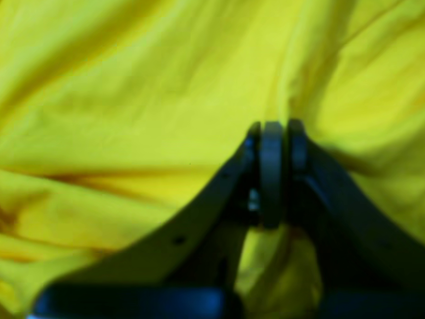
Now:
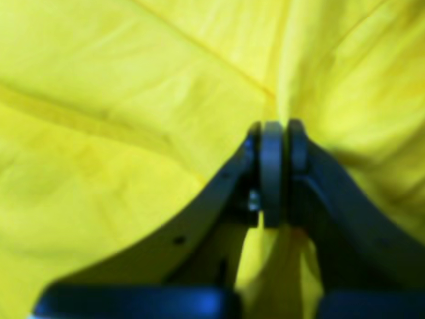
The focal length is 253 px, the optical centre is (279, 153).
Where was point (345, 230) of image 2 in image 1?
on the gripper
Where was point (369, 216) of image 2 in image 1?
on the gripper
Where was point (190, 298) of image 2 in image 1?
on the gripper
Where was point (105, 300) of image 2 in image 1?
on the gripper
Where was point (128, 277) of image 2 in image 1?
on the gripper
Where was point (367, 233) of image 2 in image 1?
on the gripper
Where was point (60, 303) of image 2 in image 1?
on the gripper
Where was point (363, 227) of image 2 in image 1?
on the gripper
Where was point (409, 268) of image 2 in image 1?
on the gripper
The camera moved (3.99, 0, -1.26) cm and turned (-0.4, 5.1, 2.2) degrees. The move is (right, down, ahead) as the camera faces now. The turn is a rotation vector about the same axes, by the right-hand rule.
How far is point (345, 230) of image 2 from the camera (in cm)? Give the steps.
In image 1: it moves with the camera, so can't triangulate
Estimated depth ≈ 6.2 cm
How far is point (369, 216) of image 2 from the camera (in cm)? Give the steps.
In image 1: it moves with the camera, so can't triangulate
Estimated depth ≈ 6.6 cm
